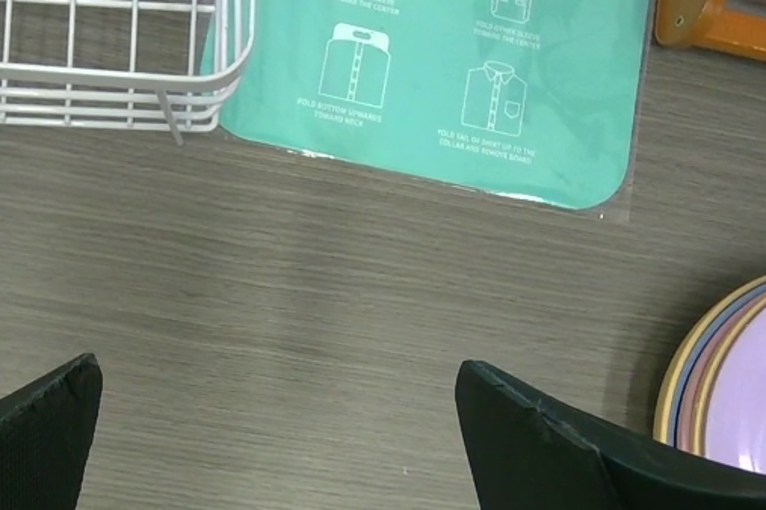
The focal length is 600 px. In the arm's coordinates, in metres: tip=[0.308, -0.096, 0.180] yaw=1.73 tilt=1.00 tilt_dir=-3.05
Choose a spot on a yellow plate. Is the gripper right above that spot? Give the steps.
Yellow plate: at (664, 408)
Going straight down, the gripper lands at: (253, 373)
Error right in the picture ~ 0.211 m
Error up in the picture ~ -0.018 m
Picture right, in the arm's axes = (cos(yaw), sin(yaw)) = (cos(1.73), sin(1.73)) = (-0.159, 0.987)
Picture up, in the arm's axes = (-sin(yaw), cos(yaw)) = (-0.987, -0.159)
Move = error right * picture right + error up * picture up = 0.211 * (-0.159, 0.987) + (-0.018) * (-0.987, -0.159) = (-0.016, 0.211) m
Goal = tip + move = (0.308, -0.096) + (-0.016, 0.211) = (0.292, 0.115) m
Distance to move = sqrt((-0.016)**2 + 0.211**2) = 0.212 m
Lined up (within 0.02 m)? 0.212 >= 0.02, so no
